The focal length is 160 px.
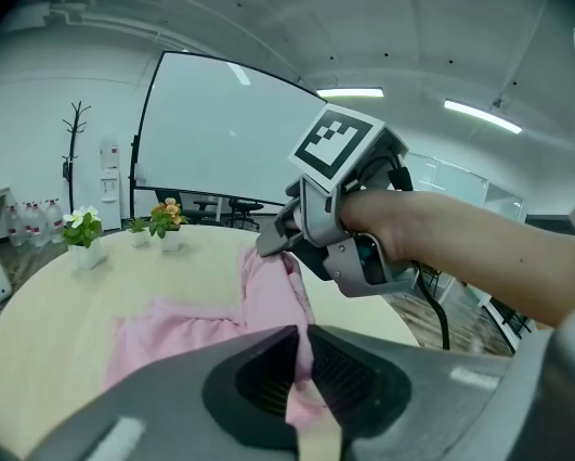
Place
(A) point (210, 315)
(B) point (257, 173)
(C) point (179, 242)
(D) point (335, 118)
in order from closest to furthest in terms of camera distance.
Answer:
(D) point (335, 118)
(A) point (210, 315)
(C) point (179, 242)
(B) point (257, 173)

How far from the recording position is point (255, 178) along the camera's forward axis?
44.50 inches

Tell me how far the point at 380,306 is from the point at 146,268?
0.64 metres

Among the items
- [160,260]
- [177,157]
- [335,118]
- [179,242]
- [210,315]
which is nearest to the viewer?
[335,118]

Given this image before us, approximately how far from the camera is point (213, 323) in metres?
0.23

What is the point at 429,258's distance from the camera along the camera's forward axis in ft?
0.33

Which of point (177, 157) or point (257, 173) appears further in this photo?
point (257, 173)

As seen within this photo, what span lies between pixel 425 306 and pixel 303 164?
2896 mm

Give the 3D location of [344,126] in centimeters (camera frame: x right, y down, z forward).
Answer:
(4.2, -8.1, 11.1)

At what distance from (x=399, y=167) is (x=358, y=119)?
0.06 metres

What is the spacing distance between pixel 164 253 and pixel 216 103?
3.117ft

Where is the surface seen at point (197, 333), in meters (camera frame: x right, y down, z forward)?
(-0.139, 0.152, 0.204)

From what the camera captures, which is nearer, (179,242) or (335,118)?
(335,118)

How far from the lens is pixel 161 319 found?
19.9 cm

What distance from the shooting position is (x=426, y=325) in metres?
1.42

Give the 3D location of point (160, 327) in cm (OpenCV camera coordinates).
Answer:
(-19.3, 13.9, 18.8)

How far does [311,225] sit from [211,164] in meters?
1.08

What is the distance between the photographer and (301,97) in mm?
1017

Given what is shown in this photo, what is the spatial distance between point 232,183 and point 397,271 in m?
1.13

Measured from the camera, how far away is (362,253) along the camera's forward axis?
0.402ft

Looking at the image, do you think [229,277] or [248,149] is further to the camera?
[248,149]

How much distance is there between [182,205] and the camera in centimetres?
149.9

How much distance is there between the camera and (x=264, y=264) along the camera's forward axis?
19.4 cm
